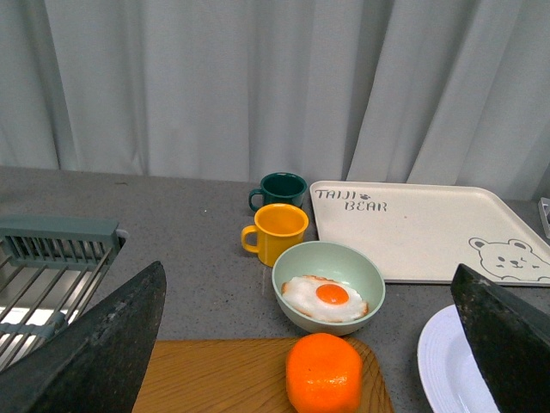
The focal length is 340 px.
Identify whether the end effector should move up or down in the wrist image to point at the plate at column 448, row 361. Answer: down
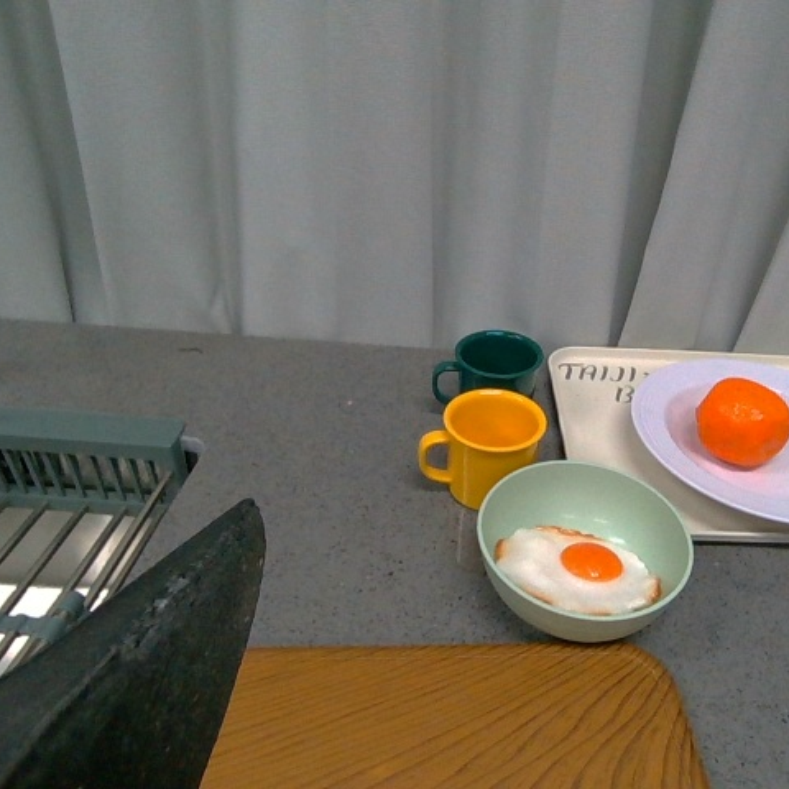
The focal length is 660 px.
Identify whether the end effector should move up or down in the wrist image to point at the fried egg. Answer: down
